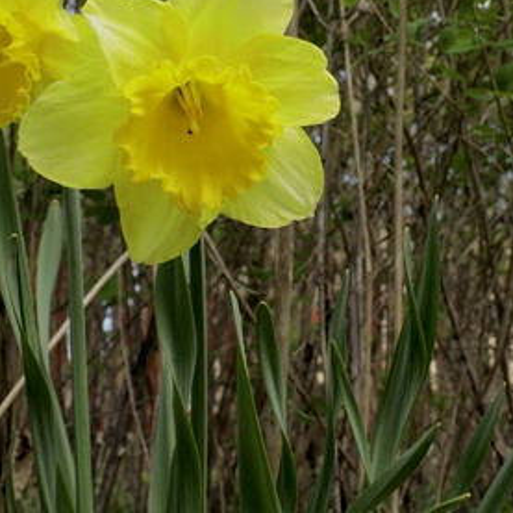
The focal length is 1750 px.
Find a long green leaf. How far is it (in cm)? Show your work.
Position in the image: (410, 352)
Edge pixels: (382, 469), (436, 213)
Size in the image = √((436 - 382)² + (469 - 213)²) = 262 px
Physical size ≈ 8.4 cm
Distance from the camera = focal length · physical size / size in the image = 1750 · 8.4 / 262 = 56.1 cm
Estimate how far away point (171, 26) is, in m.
0.488
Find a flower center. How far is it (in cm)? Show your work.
Position in the image: (199, 132)
Edge pixels: (123, 125), (273, 139)
Size in the image = √((273 - 123)² + (139 - 125)²) = 151 px
Physical size ≈ 4.2 cm
Distance from the camera = focal length · physical size / size in the image = 1750 · 4.2 / 151 = 48.7 cm
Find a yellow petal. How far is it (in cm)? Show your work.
Position in the image: (76, 123)
Edge pixels: (65, 186), (91, 32)
Size in the image = √((91 - 65)² + (186 - 32)²) = 156 px
Physical size ≈ 4.4 cm
Distance from the camera = focal length · physical size / size in the image = 1750 · 4.4 / 156 = 49.4 cm
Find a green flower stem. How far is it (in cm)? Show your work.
Position in the image: (200, 356)
Edge pixels: (197, 241), (204, 508)
Size in the image = √((204 - 197)² + (508 - 241)²) = 267 px
Physical size ≈ 8.2 cm
Distance from the camera = focal length · physical size / size in the image = 1750 · 8.2 / 267 = 53.7 cm
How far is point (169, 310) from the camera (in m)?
0.542
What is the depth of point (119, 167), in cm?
49.5
